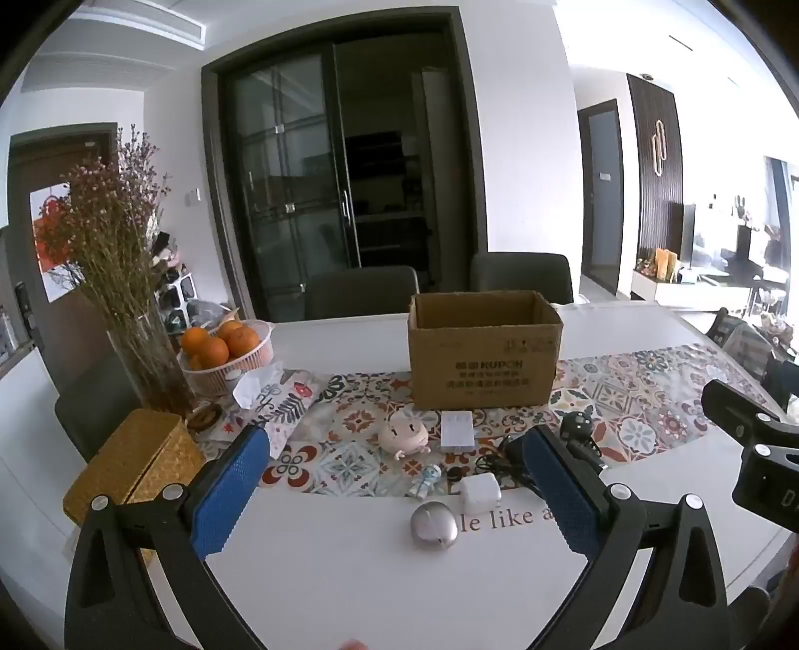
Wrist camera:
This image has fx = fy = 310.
From this photo, how wide is the white flat case at (456, 430)? Roughly is fine.
around 51 millimeters
In three-dimensional space, how far apart are the silver round gadget at (433, 525) and the white cube charger at (480, 493)? Roughly is fine.
around 68 millimeters
Depth comparison between the table at (400, 575) and the pink round toy at (403, 435): which is farther?
the pink round toy
